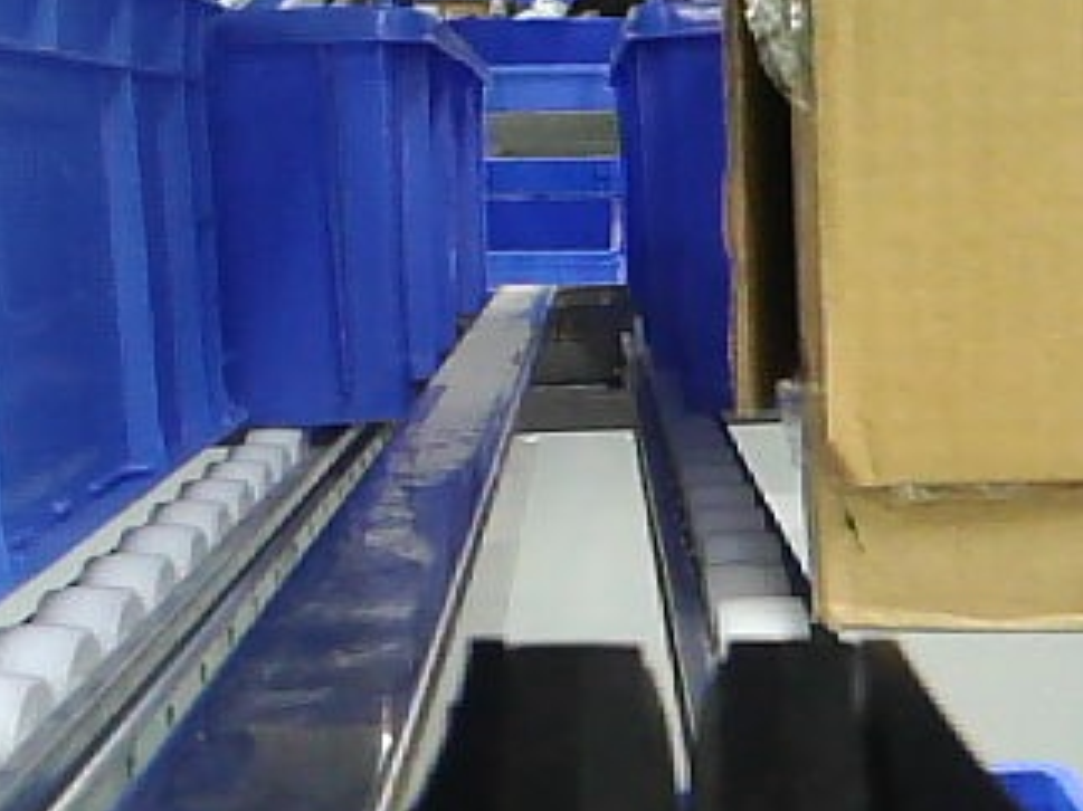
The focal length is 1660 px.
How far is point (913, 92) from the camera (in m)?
0.354
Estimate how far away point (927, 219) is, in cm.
35.5
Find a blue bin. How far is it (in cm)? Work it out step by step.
Pixel: (672, 112)
Opposite edges: (665, 4), (686, 399)
Size in pixels = sqrt((686 - 665)^2 + (399 - 4)^2) = 396 px
Real size ≈ 16.8 cm
Depth = focal length * real size / size in pixels = 1660 * 16.8 / 396 = 70.4 cm
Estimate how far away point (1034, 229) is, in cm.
35.5
